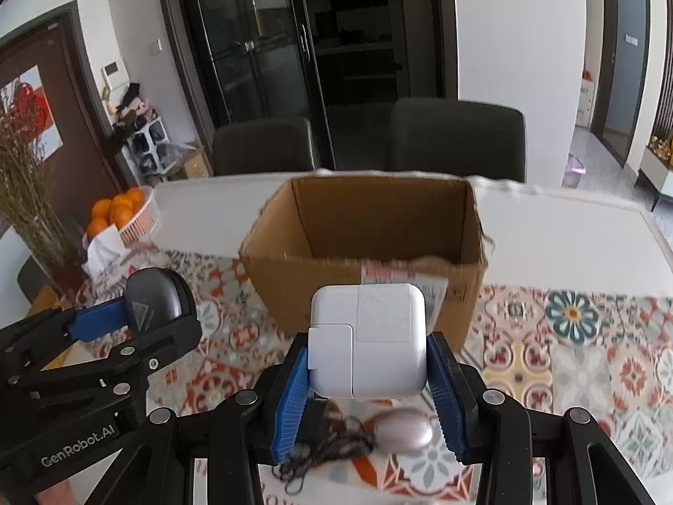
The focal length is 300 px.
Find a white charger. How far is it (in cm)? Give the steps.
Position in the image: (367, 340)
Opposite edges: (308, 343), (426, 340)
Span in the image = sqrt((426 - 308)^2 + (343 - 340)^2) = 118 px
True span: about 4.3 cm
Depth = focal length * true span / span in the image = 300 * 4.3 / 118 = 10.9 cm
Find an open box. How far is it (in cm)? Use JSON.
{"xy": [365, 249], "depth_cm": 43.8}
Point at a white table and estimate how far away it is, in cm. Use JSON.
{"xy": [560, 230], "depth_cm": 47.3}
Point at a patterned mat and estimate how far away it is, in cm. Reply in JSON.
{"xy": [585, 366], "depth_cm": 29.7}
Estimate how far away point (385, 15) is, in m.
2.44
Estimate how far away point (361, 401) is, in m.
0.32
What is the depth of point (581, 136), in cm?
246.5
